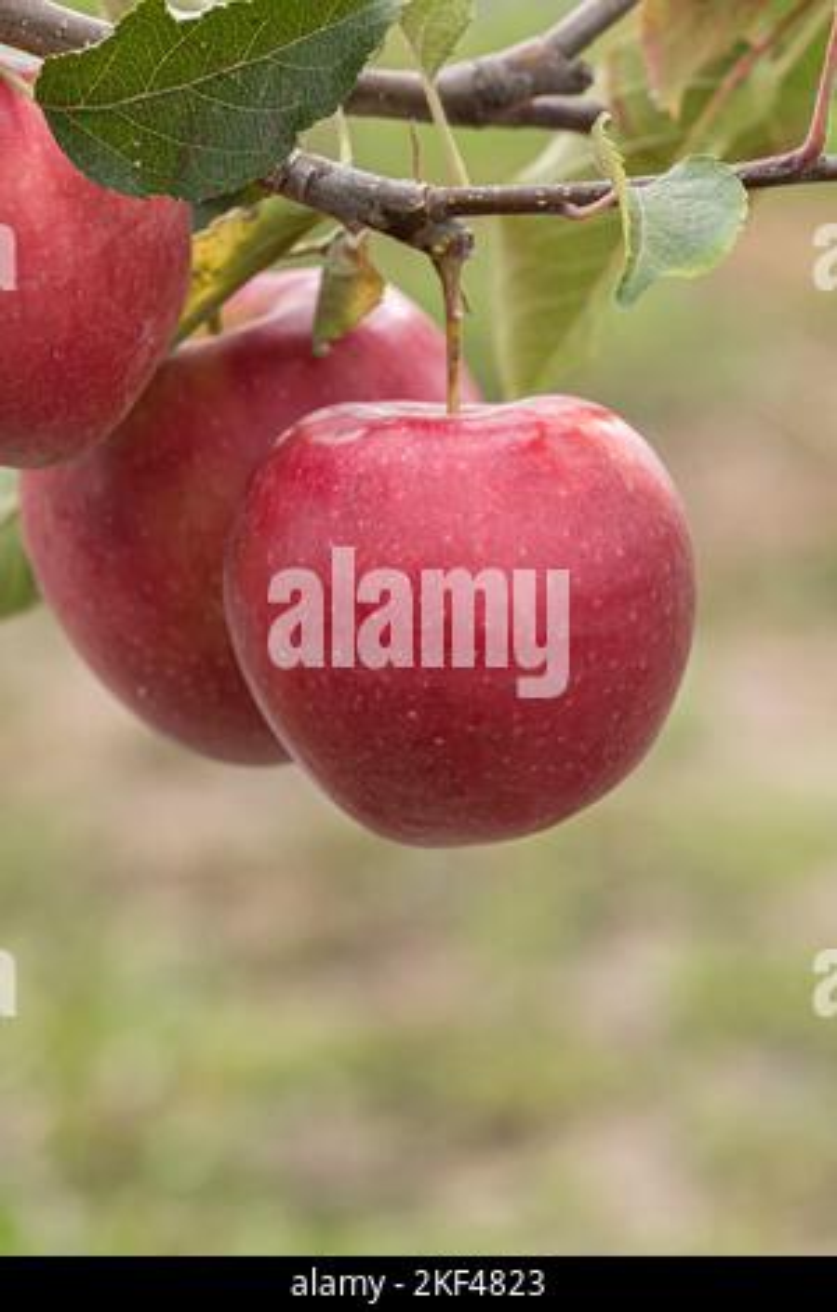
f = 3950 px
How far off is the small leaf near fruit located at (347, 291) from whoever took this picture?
That's 63.9 cm.
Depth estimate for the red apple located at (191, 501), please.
Somewhere near 67.1 cm.
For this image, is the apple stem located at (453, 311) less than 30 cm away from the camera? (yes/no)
no
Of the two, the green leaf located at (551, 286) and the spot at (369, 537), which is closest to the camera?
Looks like the spot at (369, 537).
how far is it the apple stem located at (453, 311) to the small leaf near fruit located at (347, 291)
~4.6 cm
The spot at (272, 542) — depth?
The spot at (272, 542) sits about 60.8 cm away.
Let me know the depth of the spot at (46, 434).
About 59.5 cm from the camera.
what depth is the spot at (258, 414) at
67.3 cm.
